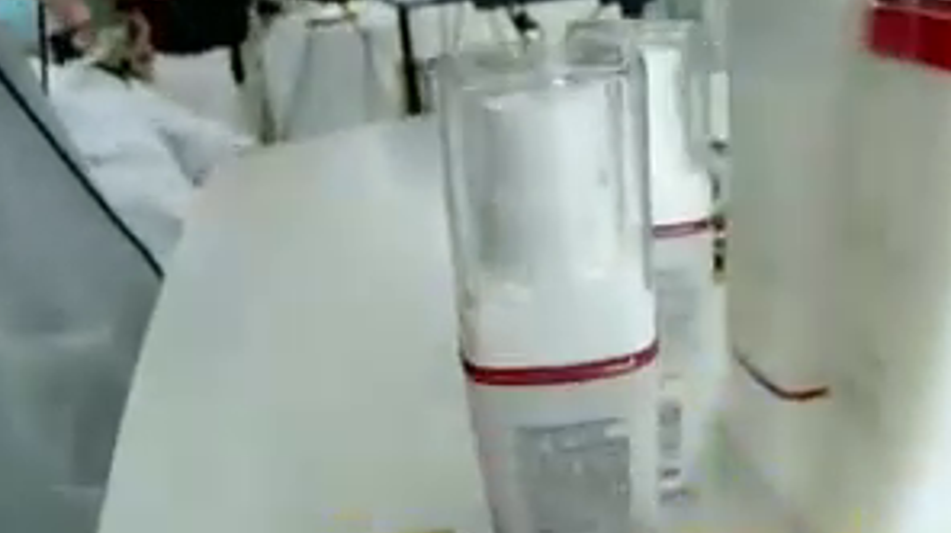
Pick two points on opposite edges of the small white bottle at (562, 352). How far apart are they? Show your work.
True size ≈ 2.7 cm
Opposite edges: (464, 359), (656, 346)
Apparent size = √((656 - 464)² + (359 - 346)²) = 192 px
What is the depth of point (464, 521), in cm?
16.7
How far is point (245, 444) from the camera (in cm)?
19.6
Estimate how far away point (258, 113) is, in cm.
183.7
